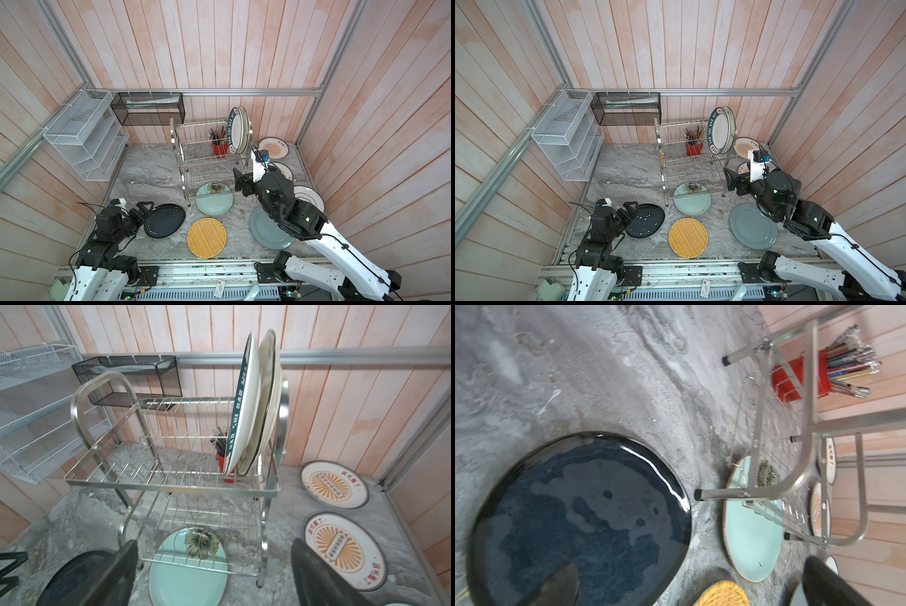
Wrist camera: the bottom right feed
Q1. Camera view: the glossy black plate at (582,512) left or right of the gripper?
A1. The glossy black plate at (582,512) is positioned to the gripper's left.

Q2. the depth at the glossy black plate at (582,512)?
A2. The range from the camera to the glossy black plate at (582,512) is 20.3 cm.

